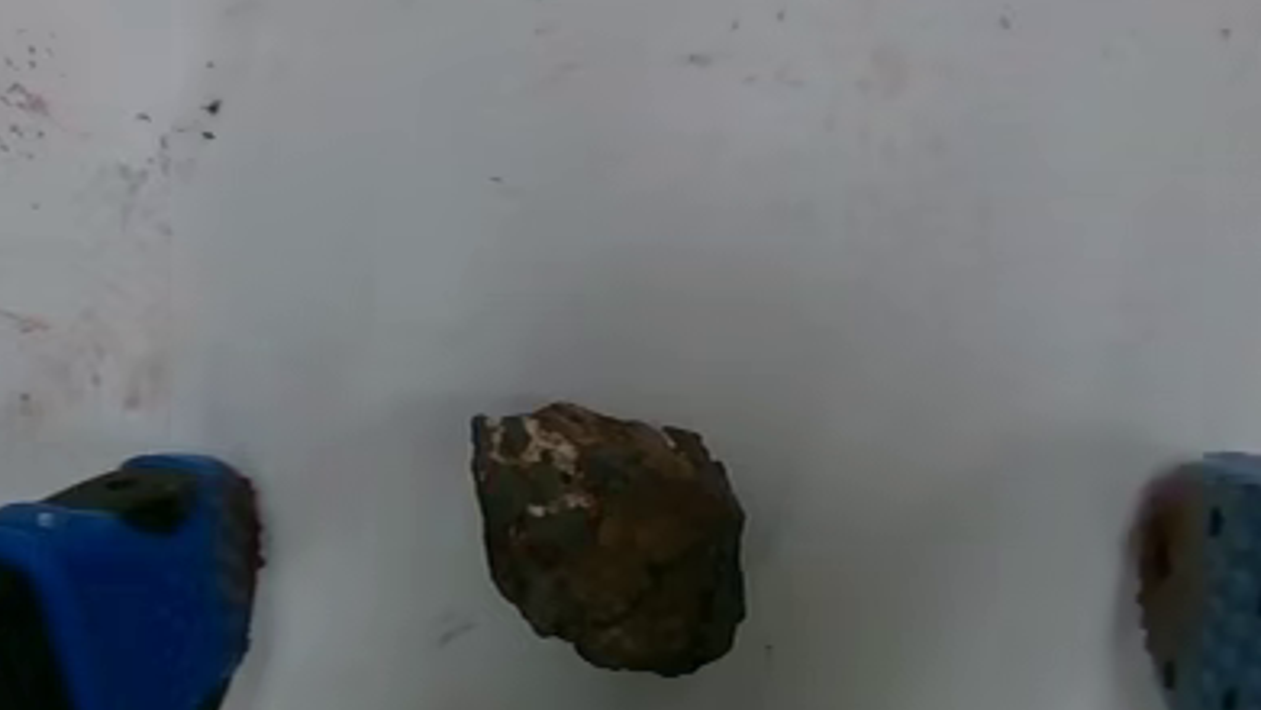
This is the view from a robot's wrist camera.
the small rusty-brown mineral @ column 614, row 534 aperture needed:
0.021 m
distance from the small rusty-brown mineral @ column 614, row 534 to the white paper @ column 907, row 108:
0.042 m
